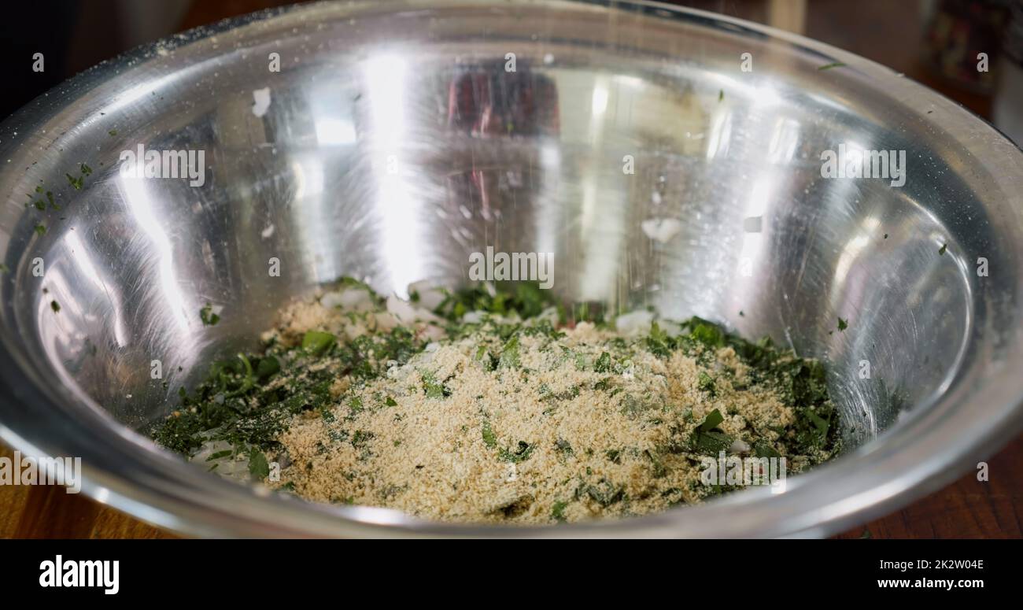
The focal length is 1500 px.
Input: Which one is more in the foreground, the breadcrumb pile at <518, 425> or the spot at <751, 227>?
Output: the breadcrumb pile at <518, 425>
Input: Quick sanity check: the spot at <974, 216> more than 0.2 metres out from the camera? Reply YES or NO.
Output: YES
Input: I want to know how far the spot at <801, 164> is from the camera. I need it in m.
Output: 0.479 metres
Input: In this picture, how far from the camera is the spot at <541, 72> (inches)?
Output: 20.2 inches
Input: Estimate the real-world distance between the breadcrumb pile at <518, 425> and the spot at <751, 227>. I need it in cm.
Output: 12.1 centimetres
